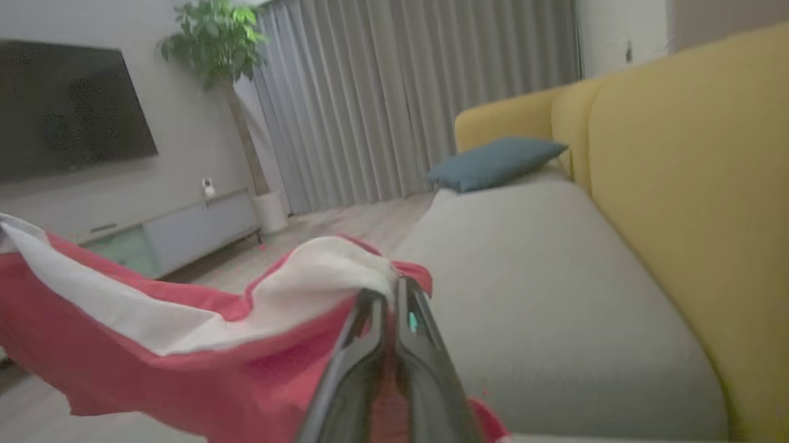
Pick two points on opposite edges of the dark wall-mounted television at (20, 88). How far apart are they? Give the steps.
Actual span ≈ 75.4 cm
Opposite edges: (12, 41), (36, 176)
Span in pixels = √((36 − 12)² + (176 − 41)²) = 137 px
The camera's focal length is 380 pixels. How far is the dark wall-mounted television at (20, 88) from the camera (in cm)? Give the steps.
Depth = focal length × actual span / span in pixels = 380 × 75.4 / 137 = 209.1 cm
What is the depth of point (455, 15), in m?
3.141
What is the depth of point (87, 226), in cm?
228.5
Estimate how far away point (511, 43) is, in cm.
308.9
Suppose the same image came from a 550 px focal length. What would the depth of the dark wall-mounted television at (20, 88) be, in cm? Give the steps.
Depth = focal length × actual span / span in pixels = 550 × 75.4 / 137 = 302.7 cm
